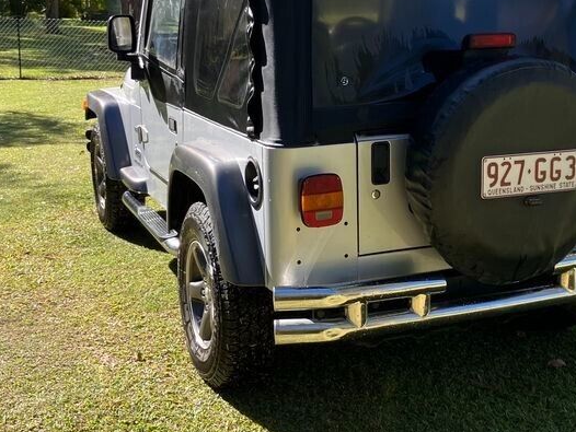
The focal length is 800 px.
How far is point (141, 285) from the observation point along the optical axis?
197 inches

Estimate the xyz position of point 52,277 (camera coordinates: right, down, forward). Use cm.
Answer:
(-151, 39, 520)

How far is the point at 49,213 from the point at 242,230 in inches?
152

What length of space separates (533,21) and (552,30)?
0.12m

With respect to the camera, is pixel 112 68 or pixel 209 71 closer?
pixel 209 71

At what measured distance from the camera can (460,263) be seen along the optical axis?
302 cm

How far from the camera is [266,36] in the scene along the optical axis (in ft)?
10.0

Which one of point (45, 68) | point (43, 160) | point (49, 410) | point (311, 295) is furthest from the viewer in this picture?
point (45, 68)

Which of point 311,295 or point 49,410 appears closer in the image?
point 311,295

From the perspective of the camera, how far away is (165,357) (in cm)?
406

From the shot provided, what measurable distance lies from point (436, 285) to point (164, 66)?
218 centimetres

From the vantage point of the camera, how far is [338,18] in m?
3.10

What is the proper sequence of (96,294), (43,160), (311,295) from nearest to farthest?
(311,295)
(96,294)
(43,160)

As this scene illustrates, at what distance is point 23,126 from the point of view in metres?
11.1

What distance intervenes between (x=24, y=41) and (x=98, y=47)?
3.91 metres

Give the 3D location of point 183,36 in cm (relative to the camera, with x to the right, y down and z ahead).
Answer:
(-54, -92, 406)

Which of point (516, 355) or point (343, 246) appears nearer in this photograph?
point (343, 246)

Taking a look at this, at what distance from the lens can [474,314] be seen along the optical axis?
311 cm

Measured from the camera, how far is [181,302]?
400 cm

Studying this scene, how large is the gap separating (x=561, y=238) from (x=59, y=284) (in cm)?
319

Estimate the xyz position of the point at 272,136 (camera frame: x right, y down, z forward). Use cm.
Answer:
(-6, -31, 305)

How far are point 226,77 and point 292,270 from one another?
0.98 meters

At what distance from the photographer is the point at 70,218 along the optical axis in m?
6.48
